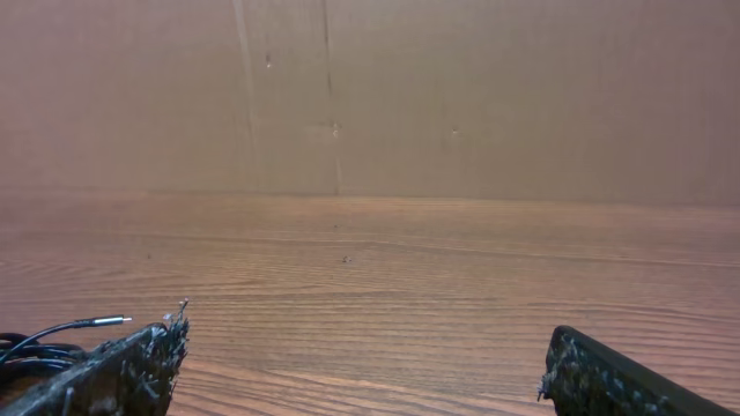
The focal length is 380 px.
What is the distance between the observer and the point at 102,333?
372 millimetres

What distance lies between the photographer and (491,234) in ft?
1.662

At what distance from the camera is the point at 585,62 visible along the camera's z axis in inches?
19.93

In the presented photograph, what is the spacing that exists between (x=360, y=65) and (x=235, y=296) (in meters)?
0.370

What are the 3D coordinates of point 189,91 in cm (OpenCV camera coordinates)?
(-30.0, -19.3, 62.9)

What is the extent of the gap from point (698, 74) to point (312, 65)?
52.7 cm

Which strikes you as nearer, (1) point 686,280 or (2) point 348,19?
(1) point 686,280

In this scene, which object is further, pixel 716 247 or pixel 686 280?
pixel 716 247

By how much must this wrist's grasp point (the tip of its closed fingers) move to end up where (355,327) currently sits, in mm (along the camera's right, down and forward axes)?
(-11, 82, 265)

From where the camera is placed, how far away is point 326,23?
1.796 ft

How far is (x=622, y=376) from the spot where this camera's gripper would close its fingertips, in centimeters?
5.4

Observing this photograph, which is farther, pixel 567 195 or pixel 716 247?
pixel 567 195

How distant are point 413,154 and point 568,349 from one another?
20.74 inches

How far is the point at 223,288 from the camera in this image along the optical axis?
0.429 m

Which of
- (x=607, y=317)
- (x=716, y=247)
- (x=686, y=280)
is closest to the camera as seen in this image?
(x=607, y=317)

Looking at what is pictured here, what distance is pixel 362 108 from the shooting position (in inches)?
23.04

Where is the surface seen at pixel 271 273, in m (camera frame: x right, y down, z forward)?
(-0.115, 0.081, 0.451)

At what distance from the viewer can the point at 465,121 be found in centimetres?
56.5

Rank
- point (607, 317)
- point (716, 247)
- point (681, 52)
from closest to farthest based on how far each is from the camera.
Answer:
point (607, 317), point (716, 247), point (681, 52)

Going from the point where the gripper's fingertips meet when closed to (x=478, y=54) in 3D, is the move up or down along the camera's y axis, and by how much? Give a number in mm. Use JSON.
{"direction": "up", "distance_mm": 248}

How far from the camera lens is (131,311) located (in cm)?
40.0

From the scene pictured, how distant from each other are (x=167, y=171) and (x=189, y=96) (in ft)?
0.513

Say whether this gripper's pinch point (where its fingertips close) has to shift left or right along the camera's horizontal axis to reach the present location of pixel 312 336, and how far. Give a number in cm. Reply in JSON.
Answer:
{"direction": "left", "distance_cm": 5.1}

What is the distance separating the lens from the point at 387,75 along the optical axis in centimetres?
56.0

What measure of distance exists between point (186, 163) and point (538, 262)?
0.602 m

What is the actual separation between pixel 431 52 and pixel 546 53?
155 mm

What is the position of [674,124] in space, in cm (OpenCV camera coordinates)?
(42.6, -11.3, 51.4)
